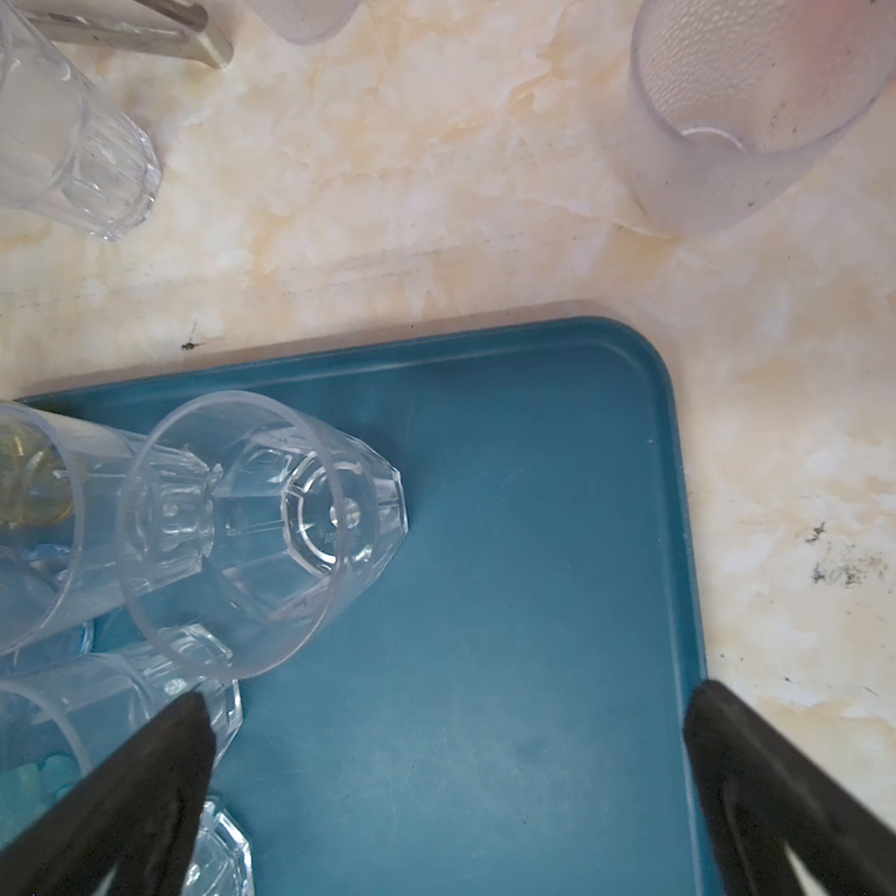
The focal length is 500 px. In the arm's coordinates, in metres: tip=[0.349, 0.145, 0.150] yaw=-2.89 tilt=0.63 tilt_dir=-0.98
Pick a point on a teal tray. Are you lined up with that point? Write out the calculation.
Teal tray: pixel (490, 543)
Spot straight below the gripper: (527, 594)
Offset right in the image ≈ -0.016 m
Offset up in the image ≈ 0.021 m
Image right, in the arm's axes = (cos(yaw), sin(yaw)) = (cos(-2.89), sin(-2.89)) = (-0.969, -0.249)
Image up, in the arm's axes = (-sin(yaw), cos(yaw)) = (0.249, -0.969)
Move = offset right × image right + offset up × image up = -0.016 × (-0.969, -0.249) + 0.021 × (0.249, -0.969) = (0.021, -0.016) m
Goal = tip + move = (0.349, 0.145) + (0.021, -0.016) = (0.370, 0.129) m
Length of the move = √(0.021² + (-0.016)²) = 0.026 m
Lined up (within 0.02 m)? 0.026 ≥ 0.02, so no
